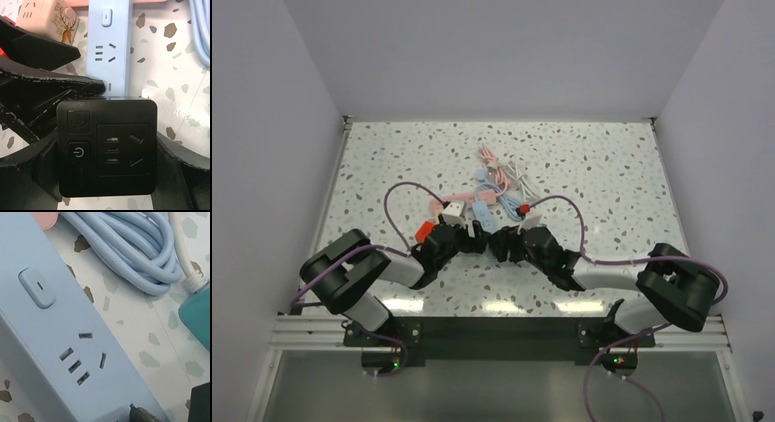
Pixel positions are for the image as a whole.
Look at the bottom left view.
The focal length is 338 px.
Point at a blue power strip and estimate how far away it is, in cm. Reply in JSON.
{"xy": [39, 348], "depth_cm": 13.3}
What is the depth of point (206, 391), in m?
0.15
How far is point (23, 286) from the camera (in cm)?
13.5
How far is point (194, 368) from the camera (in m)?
0.23
